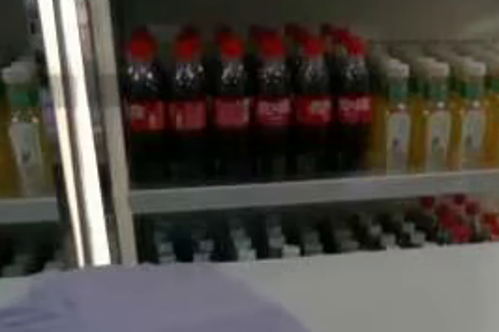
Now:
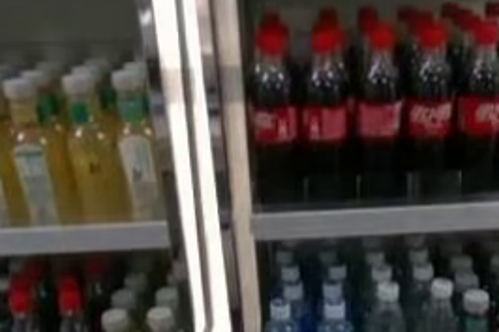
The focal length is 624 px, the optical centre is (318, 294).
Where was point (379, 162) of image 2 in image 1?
[234, 147]
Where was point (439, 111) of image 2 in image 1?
[280, 106]
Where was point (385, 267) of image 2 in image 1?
[245, 238]
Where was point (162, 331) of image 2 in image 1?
hidden
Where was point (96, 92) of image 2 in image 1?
out of view
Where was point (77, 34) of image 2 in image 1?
out of view
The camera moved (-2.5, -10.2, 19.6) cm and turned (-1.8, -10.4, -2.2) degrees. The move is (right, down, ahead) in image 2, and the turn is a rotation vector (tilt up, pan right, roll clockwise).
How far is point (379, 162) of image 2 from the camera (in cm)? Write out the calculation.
Same point in image 1: (234, 147)
Lens distortion: small
Corrected for the turn = (234, 147) rotated by (1.8, 10.4, 2.2) degrees = (354, 126)
Shift in y = 126 - 162 = -36 px
Pixels from centre = 126 - 294 = -168 px
Depth = (focal length * move down - pixels from centre * move ahead) / shift = (624 * (-10.2) - (-168) * 19.6) / (-36) = (-6364.8 - (-3292.8)) / (-36) = -3072 / (-36) = 85.3 cm
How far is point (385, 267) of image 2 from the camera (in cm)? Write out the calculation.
Same point in image 1: (245, 238)
Lens distortion: small
Corrected for the turn = (245, 238) rotated by (1.8, 10.4, 2.2) degrees = (361, 218)
Shift in y = 218 - 267 = -49 px
Pixels from centre = 218 - 294 = -76 px
Depth = (focal length * move down - pixels from centre * move ahead) / shift = (624 * (-10.2) - (-76) * 19.6) / (-49) = (-6364.8 - (-1489.6)) / (-49) = -4875.2 / (-49) = 99.5 cm
